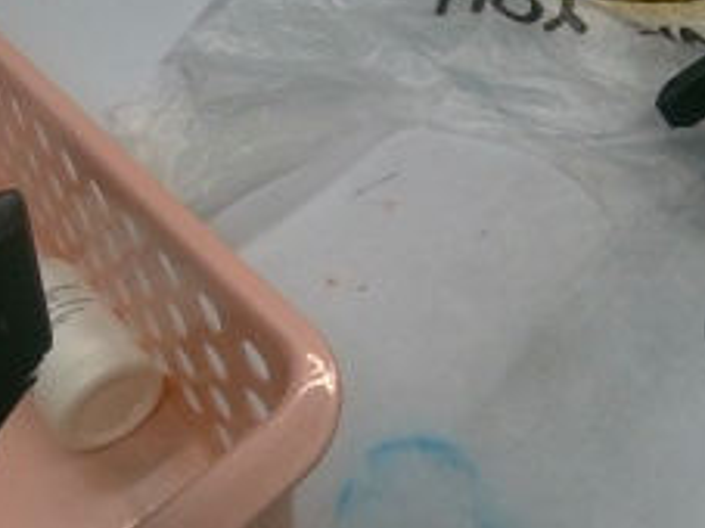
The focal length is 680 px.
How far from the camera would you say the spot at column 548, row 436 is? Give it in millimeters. 193 millimeters
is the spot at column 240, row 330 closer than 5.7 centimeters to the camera no
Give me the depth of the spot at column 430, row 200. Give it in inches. 10.2 inches
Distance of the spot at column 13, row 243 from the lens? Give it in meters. 0.077 meters
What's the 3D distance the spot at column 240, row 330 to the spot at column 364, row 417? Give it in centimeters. 8.2 centimeters
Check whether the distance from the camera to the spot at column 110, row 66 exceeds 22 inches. no
